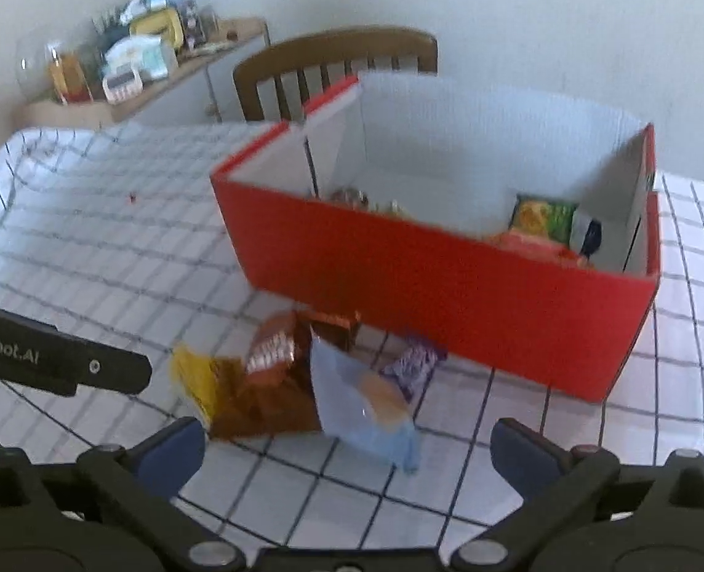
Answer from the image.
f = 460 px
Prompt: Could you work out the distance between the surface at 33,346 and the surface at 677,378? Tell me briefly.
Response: About 35.7 centimeters apart.

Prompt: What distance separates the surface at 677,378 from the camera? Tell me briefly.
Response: 25.1 centimeters.

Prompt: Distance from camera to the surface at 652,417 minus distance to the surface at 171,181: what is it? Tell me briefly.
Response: Something like -29.8 centimeters.

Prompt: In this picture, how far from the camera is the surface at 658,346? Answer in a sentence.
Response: It's 27.3 centimeters away.

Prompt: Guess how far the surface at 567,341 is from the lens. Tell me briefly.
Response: About 22.7 centimeters.

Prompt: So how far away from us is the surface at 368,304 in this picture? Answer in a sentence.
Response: It's 30.0 centimeters away.

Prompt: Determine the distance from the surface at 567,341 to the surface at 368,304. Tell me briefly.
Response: Approximately 13.0 centimeters.

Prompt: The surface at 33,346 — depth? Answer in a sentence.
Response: I'd estimate 12.7 centimeters.

